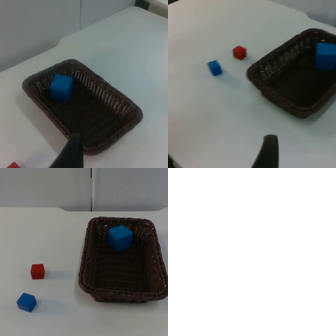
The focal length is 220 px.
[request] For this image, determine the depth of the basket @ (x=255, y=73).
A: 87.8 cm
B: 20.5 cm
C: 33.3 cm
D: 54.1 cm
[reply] D
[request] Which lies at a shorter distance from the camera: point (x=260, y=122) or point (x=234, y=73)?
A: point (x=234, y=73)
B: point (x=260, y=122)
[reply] B
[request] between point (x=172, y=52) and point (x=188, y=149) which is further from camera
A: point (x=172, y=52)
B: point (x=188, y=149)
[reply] A
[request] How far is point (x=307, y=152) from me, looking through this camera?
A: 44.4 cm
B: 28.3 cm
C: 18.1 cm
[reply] A
